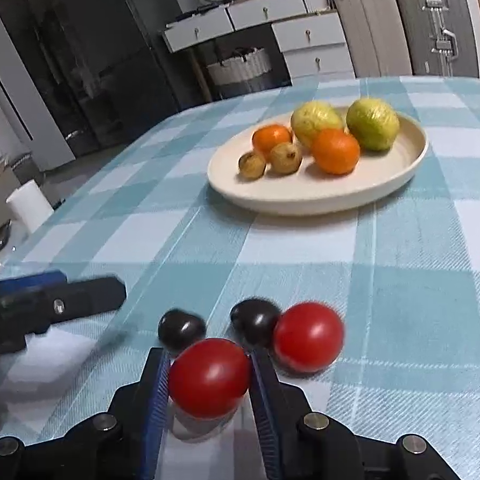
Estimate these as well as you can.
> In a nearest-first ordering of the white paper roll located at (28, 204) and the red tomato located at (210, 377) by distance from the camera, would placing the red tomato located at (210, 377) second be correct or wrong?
Wrong.
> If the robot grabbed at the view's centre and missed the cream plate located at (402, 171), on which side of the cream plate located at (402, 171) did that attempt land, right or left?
Left.
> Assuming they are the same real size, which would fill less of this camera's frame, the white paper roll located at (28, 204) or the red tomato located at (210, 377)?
The white paper roll.
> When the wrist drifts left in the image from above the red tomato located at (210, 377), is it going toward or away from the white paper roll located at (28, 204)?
Toward.
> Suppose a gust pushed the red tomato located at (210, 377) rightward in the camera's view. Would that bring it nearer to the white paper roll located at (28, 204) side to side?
No.
